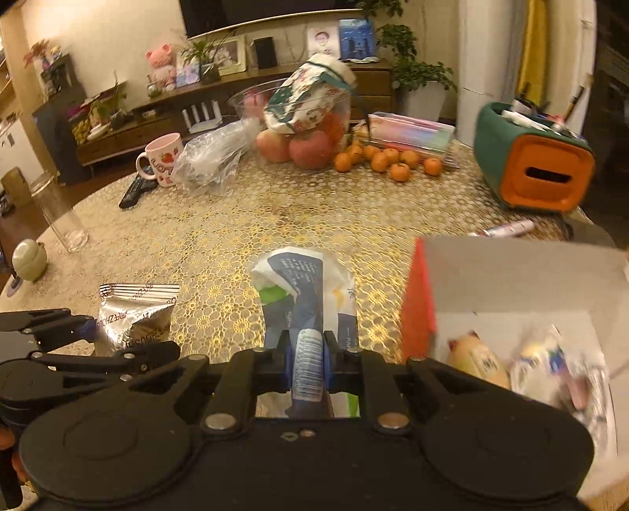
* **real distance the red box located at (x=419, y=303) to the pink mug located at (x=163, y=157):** 54.3 centimeters.
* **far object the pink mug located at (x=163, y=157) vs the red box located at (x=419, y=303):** The pink mug.
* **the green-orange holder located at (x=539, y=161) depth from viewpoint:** 30.3 centimeters.
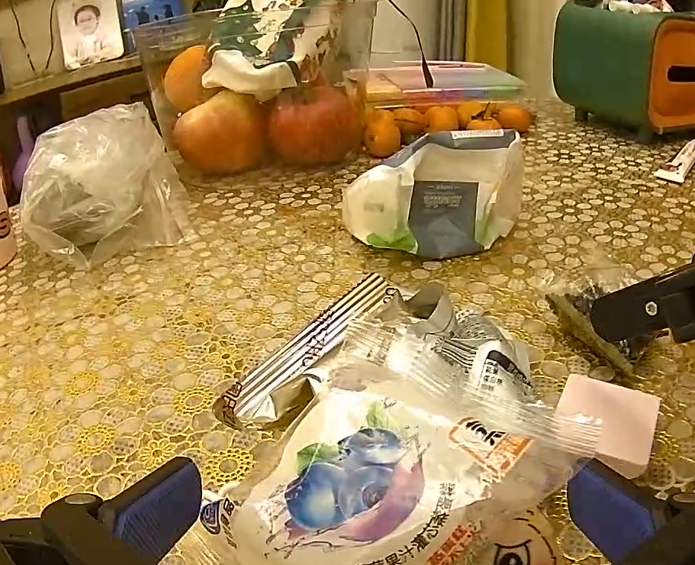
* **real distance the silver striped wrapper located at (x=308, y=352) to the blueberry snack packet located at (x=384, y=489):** 8.5 centimeters.
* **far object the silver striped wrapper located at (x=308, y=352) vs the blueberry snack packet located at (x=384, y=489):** The silver striped wrapper.
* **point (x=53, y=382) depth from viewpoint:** 26.5 centimeters.
